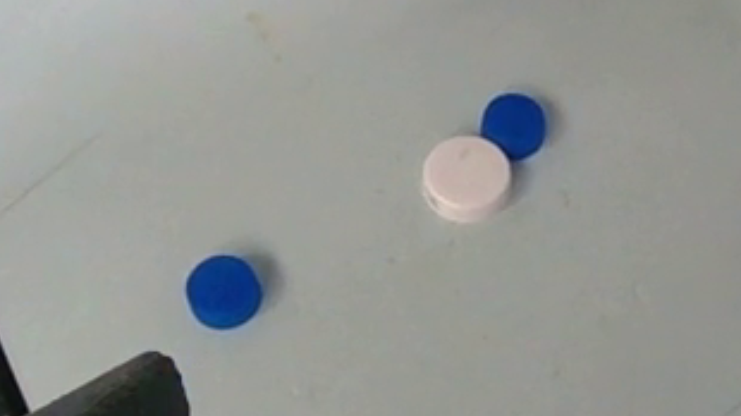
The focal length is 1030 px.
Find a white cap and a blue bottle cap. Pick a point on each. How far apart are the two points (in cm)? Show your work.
White cap: pixel (464, 178), depth ≈ 46.1 cm
Blue bottle cap: pixel (515, 113), depth ≈ 48.0 cm
Offset in the image plane ≈ 3.9 cm
Depth offset = 48.0 - 46.1 = 1.9 cm
Distance = sqrt(offset in the image plane^2 + depth offset^2) = sqrt(3.9^2 + 1.9^2) = 4.3 cm
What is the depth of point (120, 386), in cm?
12.6
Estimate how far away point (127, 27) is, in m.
0.503
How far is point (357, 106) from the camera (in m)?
0.488
